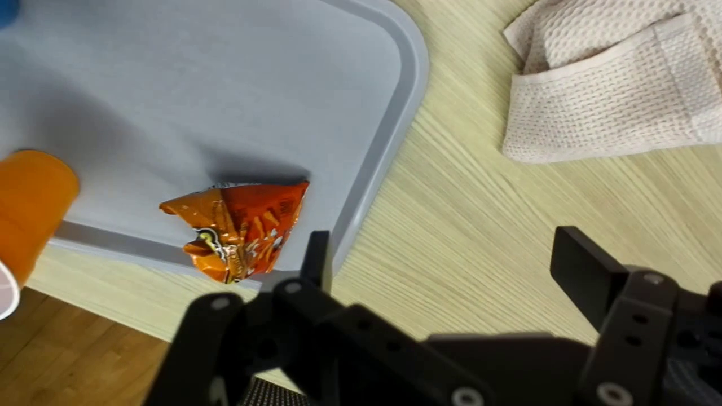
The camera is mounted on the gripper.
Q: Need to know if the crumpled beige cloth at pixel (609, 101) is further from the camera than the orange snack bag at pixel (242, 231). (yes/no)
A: no
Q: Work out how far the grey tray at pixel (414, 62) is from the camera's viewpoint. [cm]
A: Its depth is about 31.0 cm.
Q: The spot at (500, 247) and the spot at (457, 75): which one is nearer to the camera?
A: The spot at (457, 75) is closer to the camera.
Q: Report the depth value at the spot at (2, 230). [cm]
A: It's roughly 26.9 cm from the lens.
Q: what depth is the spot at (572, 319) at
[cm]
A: I'd estimate 52.1 cm.
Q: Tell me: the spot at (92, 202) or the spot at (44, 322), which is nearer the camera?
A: Closer: the spot at (92, 202)
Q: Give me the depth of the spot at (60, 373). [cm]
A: 167.0 cm, roughly.
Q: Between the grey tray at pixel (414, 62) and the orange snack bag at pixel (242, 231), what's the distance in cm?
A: I'd say 18.8 cm.
